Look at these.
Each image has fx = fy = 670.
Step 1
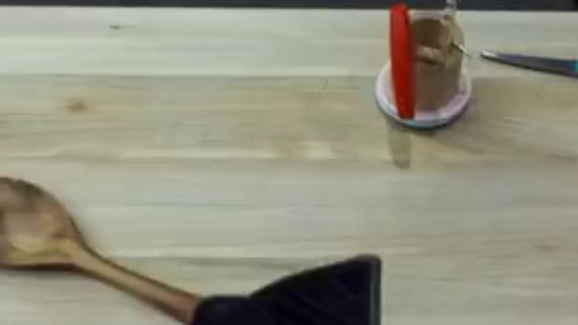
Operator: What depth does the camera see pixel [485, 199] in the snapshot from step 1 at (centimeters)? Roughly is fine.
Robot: 50cm
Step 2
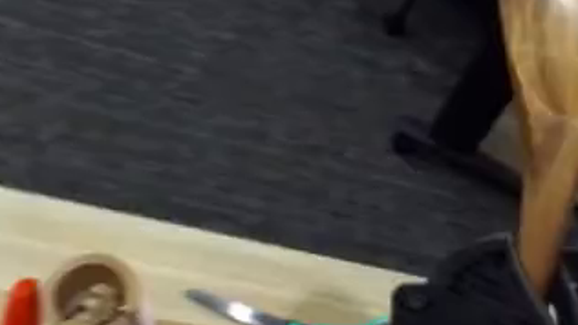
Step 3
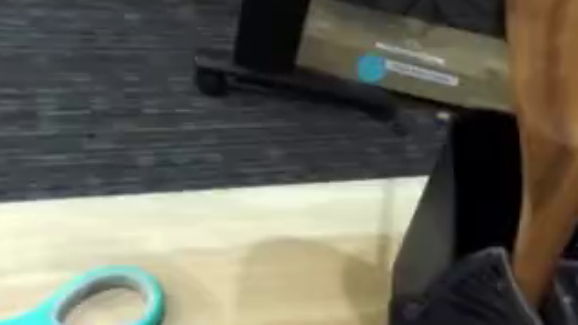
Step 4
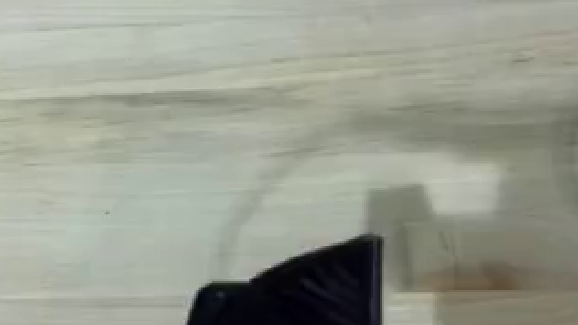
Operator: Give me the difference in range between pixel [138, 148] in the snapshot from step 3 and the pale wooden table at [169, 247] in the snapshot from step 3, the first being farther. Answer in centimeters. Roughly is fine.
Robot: 132cm
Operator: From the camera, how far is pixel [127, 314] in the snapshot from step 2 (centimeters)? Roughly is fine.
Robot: 44cm
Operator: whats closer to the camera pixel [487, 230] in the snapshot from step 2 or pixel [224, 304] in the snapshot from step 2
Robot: pixel [224, 304] in the snapshot from step 2
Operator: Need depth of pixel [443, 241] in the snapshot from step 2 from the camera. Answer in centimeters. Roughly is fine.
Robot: 189cm
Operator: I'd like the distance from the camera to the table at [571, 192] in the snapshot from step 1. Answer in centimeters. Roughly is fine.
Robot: 50cm
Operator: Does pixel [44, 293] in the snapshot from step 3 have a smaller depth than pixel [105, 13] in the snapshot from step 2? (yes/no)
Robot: yes
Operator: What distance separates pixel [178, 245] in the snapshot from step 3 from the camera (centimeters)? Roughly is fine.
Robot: 35cm
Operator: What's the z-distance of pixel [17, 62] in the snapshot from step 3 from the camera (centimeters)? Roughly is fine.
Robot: 179cm
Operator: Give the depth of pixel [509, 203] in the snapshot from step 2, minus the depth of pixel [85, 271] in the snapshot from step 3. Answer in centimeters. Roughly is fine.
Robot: 174cm
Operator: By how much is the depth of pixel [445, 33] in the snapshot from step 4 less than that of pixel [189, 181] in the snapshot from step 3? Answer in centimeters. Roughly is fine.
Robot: 120cm
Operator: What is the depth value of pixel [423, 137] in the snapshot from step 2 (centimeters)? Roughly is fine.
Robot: 200cm
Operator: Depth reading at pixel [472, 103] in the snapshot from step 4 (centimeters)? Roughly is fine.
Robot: 42cm
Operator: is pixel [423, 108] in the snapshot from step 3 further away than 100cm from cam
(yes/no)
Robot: yes
